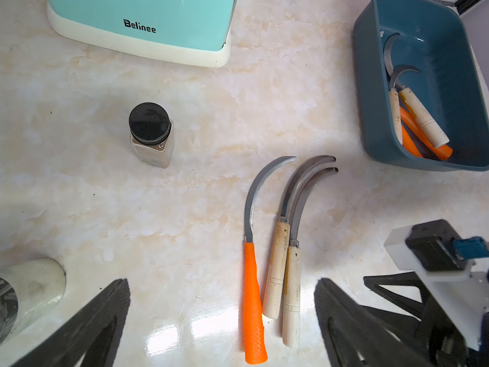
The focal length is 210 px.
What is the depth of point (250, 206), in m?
0.329
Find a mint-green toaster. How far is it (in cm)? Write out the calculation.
Position in the image: (142, 38)
Opposite edges: (57, 33), (230, 33)
Size in pixels = 230 − 57 = 173 px
Actual size ≈ 25.6 cm
Depth = focal length × actual size ÷ size in pixels = 210 × 25.6 ÷ 173 = 31.1 cm
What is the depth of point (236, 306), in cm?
29.8
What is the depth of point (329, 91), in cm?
41.3
